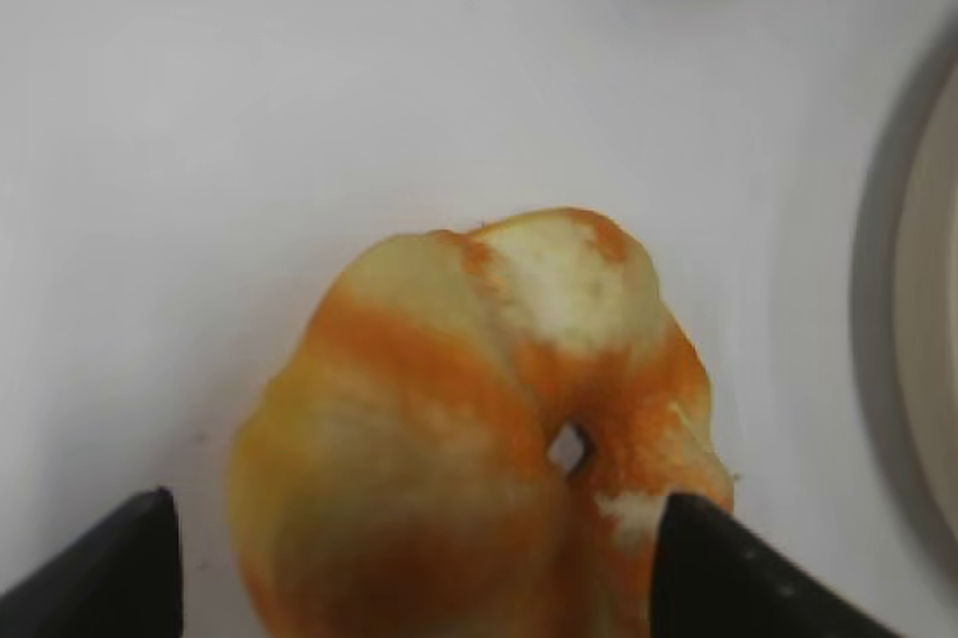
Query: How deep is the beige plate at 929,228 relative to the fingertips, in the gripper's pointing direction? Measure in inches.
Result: 2.5 inches
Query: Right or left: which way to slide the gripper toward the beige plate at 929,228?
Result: right
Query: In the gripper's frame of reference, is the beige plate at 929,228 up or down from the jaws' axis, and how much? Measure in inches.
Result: up 1.3 inches
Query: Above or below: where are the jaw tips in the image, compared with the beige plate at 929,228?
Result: below
